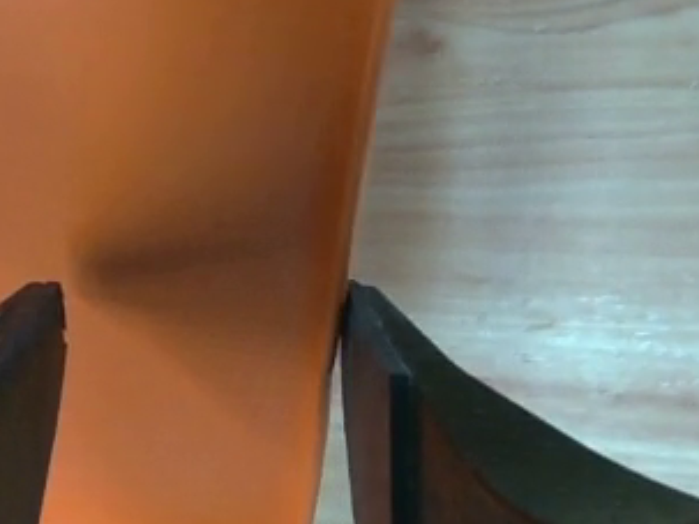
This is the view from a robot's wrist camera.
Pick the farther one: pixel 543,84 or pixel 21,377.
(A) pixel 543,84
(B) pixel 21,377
(A)
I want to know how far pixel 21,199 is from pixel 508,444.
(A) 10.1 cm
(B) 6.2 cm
(A)
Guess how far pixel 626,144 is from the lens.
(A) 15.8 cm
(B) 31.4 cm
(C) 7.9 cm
(B)
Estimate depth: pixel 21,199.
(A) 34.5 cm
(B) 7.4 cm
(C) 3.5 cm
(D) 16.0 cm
(D)
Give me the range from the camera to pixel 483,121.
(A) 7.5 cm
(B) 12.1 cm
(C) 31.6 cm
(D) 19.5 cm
(C)
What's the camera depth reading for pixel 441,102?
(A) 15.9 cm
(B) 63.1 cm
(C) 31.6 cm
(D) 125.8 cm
(C)
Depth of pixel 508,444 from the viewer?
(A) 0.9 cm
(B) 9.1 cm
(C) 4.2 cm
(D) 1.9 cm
(B)
